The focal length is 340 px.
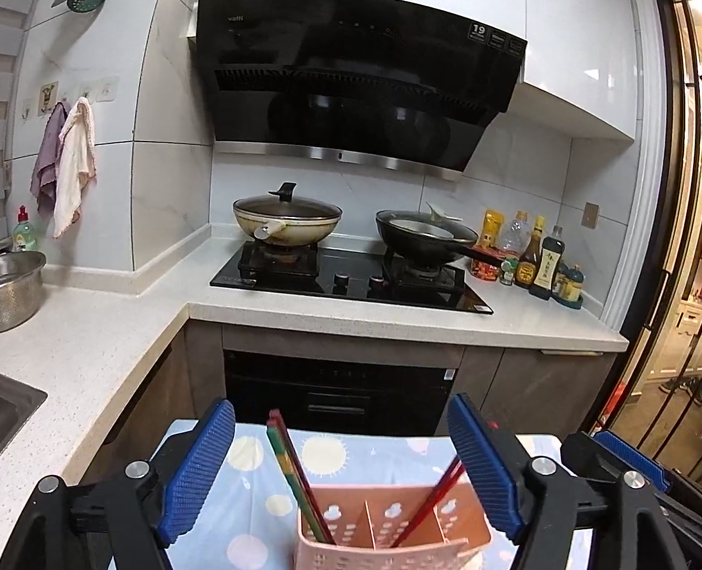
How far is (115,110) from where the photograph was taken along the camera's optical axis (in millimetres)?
545

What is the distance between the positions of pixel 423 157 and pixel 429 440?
3.103 feet

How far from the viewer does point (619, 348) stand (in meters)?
0.861

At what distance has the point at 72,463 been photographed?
0.267m

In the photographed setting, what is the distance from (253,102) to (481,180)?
883 millimetres

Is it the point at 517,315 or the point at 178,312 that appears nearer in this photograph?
the point at 178,312

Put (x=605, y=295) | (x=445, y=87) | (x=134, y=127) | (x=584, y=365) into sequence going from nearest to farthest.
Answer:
(x=134, y=127) → (x=445, y=87) → (x=584, y=365) → (x=605, y=295)

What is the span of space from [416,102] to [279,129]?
445 millimetres

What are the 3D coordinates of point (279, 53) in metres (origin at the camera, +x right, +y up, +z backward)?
(-0.180, 0.614, -0.745)

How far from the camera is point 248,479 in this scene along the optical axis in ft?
1.236

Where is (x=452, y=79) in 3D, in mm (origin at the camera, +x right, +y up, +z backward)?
(281, 565, -790)

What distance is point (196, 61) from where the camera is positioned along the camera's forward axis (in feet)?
2.551

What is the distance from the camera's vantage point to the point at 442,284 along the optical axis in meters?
1.014

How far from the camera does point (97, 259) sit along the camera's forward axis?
25.86 inches

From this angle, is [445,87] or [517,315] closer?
[445,87]

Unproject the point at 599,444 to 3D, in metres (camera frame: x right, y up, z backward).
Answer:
(0.115, -0.070, -0.113)

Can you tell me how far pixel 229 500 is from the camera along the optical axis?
0.341 meters

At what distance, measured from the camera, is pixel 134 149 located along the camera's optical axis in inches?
23.19

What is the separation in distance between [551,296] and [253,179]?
1187 millimetres

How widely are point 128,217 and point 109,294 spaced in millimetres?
193

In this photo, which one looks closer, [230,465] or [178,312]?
[230,465]

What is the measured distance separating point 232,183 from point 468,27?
37.23 inches

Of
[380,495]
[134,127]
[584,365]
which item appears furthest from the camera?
[584,365]
